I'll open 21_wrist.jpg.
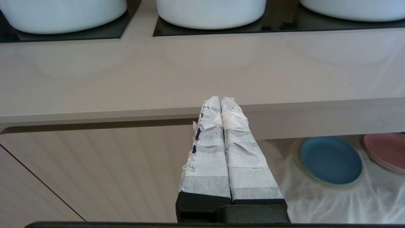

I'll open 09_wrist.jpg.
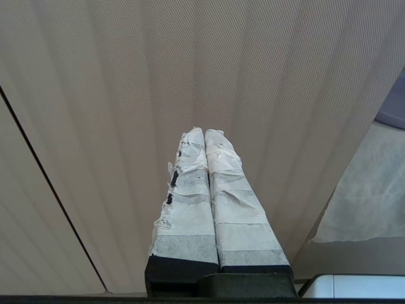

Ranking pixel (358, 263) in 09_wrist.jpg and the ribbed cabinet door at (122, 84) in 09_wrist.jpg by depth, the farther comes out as pixel (358, 263) in 09_wrist.jpg.
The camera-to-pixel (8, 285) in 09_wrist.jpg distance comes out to 56 centimetres.
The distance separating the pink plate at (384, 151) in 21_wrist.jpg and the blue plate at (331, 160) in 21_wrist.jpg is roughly 21 centimetres.
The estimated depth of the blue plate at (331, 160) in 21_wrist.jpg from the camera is 73 centimetres.
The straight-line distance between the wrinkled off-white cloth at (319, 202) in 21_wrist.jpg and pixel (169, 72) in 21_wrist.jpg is 62 centimetres.
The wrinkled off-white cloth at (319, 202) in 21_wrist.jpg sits 66 centimetres from the camera.
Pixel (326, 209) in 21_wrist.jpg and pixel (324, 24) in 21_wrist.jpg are 57 centimetres apart.
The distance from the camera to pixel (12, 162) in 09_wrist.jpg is 32 centimetres.
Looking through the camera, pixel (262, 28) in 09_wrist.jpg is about 25 centimetres away.
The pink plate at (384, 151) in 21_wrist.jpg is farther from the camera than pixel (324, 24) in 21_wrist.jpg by 19 centimetres.
